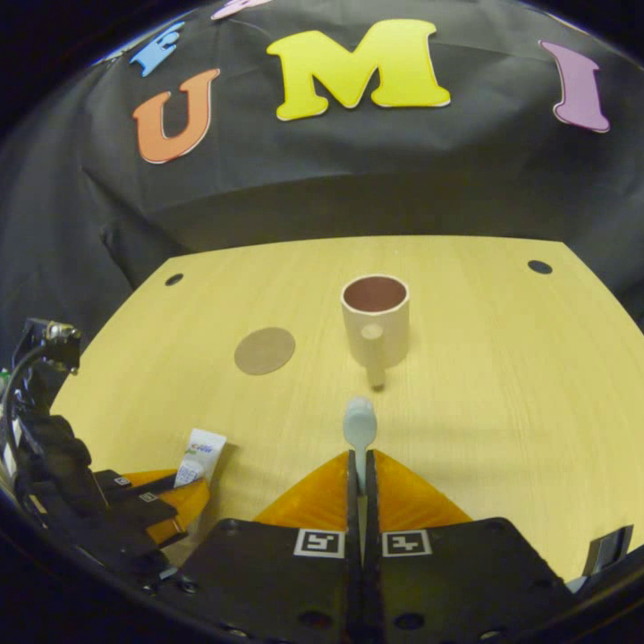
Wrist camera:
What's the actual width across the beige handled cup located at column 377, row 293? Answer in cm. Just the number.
6.8
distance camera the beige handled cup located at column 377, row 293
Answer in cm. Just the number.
36.4
